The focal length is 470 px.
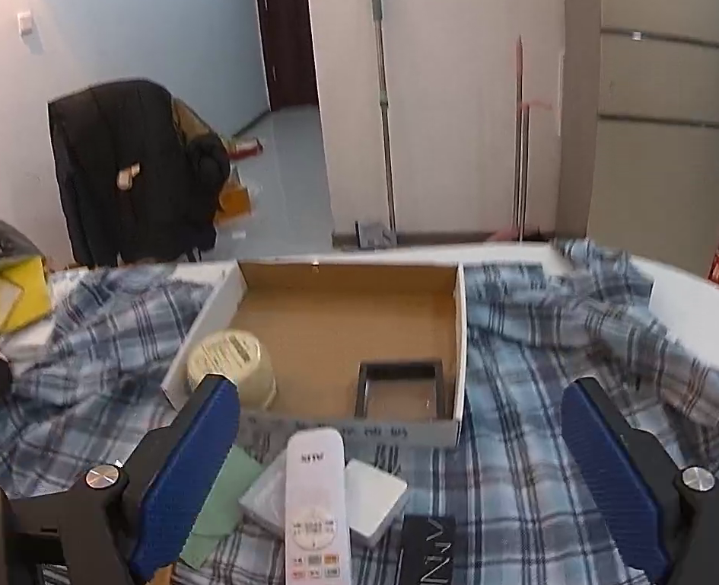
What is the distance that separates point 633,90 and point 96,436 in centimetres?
139.8

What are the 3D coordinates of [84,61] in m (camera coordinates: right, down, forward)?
(-1.432, -1.124, 1.864)

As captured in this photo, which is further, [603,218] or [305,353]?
[603,218]

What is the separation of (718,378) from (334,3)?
5.574 feet

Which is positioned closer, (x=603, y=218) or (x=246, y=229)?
(x=603, y=218)

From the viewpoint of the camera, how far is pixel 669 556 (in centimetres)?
5.5

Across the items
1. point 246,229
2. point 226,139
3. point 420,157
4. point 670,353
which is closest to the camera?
point 670,353

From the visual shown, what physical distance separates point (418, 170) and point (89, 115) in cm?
126.4

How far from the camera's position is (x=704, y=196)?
1.176 meters

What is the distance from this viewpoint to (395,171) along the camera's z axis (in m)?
1.825

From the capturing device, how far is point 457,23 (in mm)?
1454

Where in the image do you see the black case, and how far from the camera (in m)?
(426,563), 0.250 m

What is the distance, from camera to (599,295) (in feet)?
1.415

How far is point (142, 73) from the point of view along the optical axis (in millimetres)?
2376

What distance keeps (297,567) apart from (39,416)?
310 millimetres

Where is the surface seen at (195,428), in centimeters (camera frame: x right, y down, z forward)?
(-3.5, 2.9, 9.2)

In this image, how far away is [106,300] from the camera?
0.532 metres

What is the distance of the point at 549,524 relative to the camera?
27.0 cm
